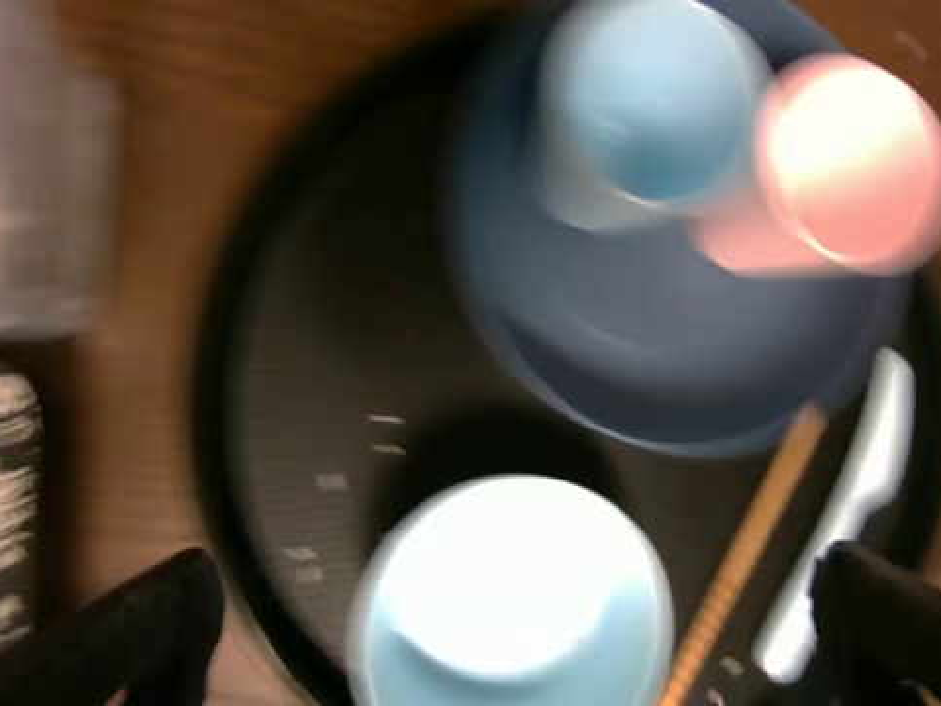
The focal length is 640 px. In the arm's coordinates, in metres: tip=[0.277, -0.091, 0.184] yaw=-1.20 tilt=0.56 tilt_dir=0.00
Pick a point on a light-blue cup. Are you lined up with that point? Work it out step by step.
Light-blue cup: at (657, 75)
Spot straight below the gripper: (420, 455)
Gap right in the image ≈ 0.082 m
Gap up in the image ≈ 0.150 m
Image right, in the arm's axes = (cos(yaw), sin(yaw)) = (cos(-1.20), sin(-1.20)) = (0.362, -0.932)
Image up, in the arm's axes = (-sin(yaw), cos(yaw)) = (0.932, 0.362)
Move = gap right * image right + gap up * image up = 0.082 * (0.362, -0.932) + 0.150 * (0.932, 0.362) = (0.169, -0.022) m
Target = tip + move = (0.277, -0.091) + (0.169, -0.022) = (0.446, -0.113) m
Length of the move = sqrt(0.169^2 + (-0.022)^2) = 0.170 m
Lined up (within 0.02 m)? 0.170 >= 0.02, so no
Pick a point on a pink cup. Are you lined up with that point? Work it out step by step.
Pink cup: at (849, 204)
Spot straight below the gripper: (420, 455)
Gap right in the image ≈ 0.148 m
Gap up in the image ≈ 0.098 m
Image right, in the arm's axes = (cos(yaw), sin(yaw)) = (cos(-1.20), sin(-1.20)) = (0.362, -0.932)
Image up, in the arm's axes = (-sin(yaw), cos(yaw)) = (0.932, 0.362)
Move = gap right * image right + gap up * image up = 0.148 * (0.362, -0.932) + 0.098 * (0.932, 0.362) = (0.145, -0.102) m
Target = tip + move = (0.277, -0.091) + (0.145, -0.102) = (0.422, -0.193) m
Length of the move = sqrt(0.145^2 + (-0.102)^2) = 0.177 m
Lined up (within 0.02 m)? 0.177 >= 0.02, so no
